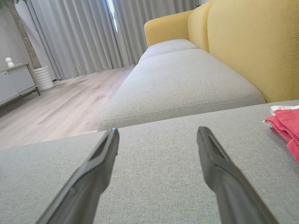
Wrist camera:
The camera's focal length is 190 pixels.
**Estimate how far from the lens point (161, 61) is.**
1.20 meters

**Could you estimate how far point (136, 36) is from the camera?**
3.48 meters

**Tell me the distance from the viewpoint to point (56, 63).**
3.77 meters

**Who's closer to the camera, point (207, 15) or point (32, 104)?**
Point (207, 15)

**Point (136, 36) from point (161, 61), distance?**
2.53 meters

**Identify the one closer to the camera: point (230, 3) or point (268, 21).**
Point (268, 21)

